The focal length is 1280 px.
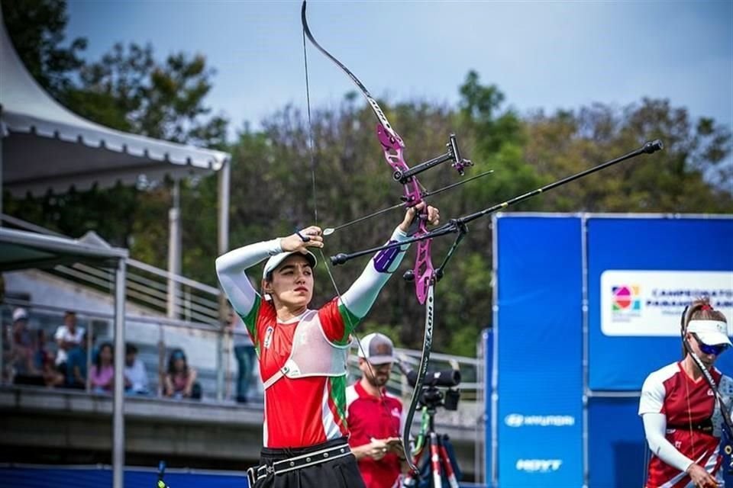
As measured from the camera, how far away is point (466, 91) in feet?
110

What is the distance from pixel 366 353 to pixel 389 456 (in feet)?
2.16

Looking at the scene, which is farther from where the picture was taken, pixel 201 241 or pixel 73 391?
pixel 201 241

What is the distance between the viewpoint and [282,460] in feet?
16.9

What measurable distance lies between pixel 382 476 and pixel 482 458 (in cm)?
922

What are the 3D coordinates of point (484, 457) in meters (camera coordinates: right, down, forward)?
(1.34, 2.43, 14.56)

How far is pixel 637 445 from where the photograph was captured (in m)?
9.96

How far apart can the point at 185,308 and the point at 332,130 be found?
37.0 feet

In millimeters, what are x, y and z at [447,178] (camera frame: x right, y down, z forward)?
(1728, -1400, 27406)

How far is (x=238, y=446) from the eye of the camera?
15703 millimetres

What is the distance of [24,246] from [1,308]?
2948 mm

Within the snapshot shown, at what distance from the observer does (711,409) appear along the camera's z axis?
6.39 meters

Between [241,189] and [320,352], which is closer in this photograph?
[320,352]

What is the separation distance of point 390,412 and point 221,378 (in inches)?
277

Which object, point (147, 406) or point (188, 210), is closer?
point (147, 406)

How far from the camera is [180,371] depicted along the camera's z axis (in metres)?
14.5

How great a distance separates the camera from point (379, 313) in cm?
2688

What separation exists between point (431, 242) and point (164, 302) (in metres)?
14.4

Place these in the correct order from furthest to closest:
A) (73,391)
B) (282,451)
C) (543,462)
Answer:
(73,391) → (543,462) → (282,451)

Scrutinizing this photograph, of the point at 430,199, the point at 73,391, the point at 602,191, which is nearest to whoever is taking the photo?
the point at 73,391

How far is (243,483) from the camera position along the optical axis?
812cm

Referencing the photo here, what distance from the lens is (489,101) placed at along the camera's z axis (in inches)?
1324

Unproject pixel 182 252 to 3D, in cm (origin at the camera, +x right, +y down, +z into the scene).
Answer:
(-405, 18, 2805)
